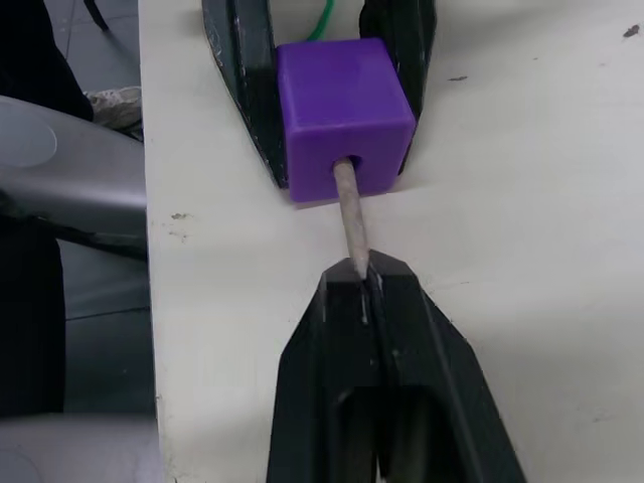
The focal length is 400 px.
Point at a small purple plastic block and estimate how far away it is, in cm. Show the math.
Location: (345, 106)
Opposite edges: (283, 124), (411, 111)
Apparent size = sqrt((411 - 283)**2 + (124 - 111)**2) = 129 px
Real size ~ 3.0 cm
Distance from the camera = focal length * real size / apparent size = 400 * 3.0 / 129 = 9.3 cm
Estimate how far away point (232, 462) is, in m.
0.086
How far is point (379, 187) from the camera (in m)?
0.111
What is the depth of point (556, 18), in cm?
13.6
